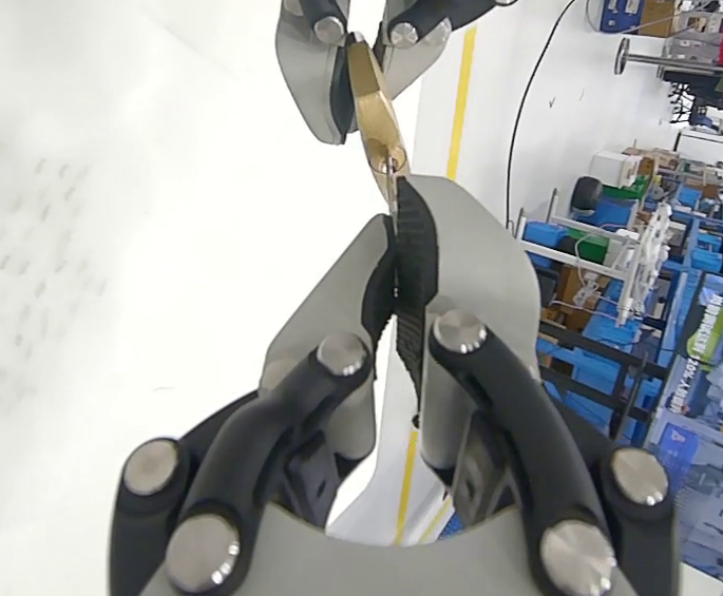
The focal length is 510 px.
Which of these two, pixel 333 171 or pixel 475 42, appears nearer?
pixel 333 171

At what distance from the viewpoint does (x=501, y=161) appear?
2.60m

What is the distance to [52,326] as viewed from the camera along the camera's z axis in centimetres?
28.1

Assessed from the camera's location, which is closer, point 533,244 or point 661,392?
point 661,392

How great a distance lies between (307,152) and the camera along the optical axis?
1.279ft

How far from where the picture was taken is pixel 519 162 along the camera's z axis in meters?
2.81

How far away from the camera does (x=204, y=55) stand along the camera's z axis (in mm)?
284

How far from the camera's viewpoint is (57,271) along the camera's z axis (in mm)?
269

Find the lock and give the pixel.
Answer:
(375, 106)

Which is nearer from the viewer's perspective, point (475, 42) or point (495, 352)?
point (495, 352)

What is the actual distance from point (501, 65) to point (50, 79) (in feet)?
7.76

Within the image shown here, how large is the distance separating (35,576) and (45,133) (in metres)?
0.29

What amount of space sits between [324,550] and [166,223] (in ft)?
0.92

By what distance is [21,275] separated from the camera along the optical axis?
0.836 feet

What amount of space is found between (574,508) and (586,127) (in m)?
4.31

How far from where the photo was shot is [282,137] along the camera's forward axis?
36.2 cm

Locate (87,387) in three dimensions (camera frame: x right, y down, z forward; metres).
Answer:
(-0.167, 0.055, 0.316)

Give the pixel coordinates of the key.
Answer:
(392, 173)

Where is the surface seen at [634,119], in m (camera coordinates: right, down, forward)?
(3.054, -1.948, 5.189)
